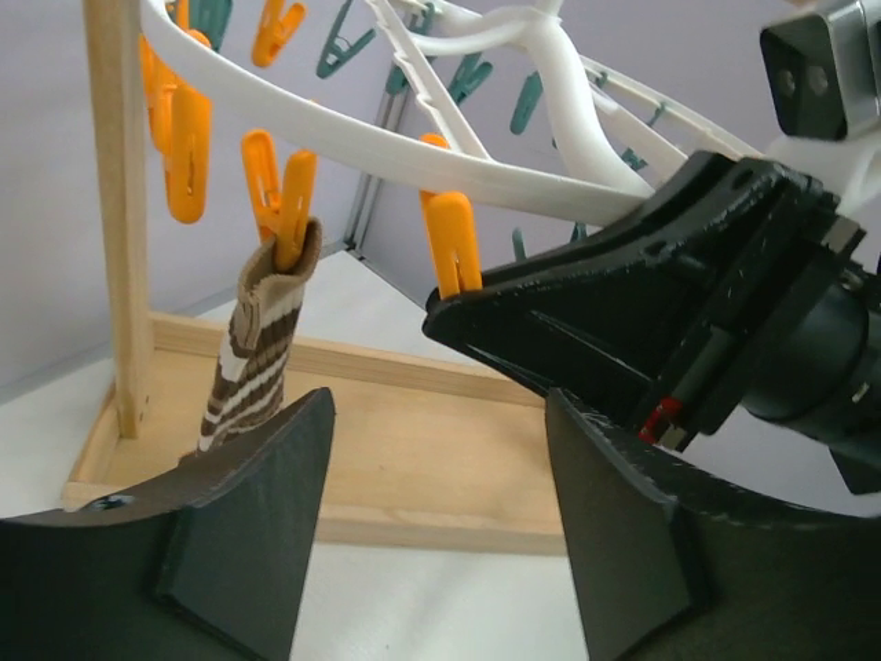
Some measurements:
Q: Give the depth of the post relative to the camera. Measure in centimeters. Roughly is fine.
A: That's 29 cm.
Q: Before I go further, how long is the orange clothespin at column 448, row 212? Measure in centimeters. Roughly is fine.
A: It measures roughly 3 cm.
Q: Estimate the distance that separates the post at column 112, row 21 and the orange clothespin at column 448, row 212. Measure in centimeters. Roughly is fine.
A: It comes to 25 cm.
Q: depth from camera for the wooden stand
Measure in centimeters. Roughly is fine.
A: Approximately 66 cm.
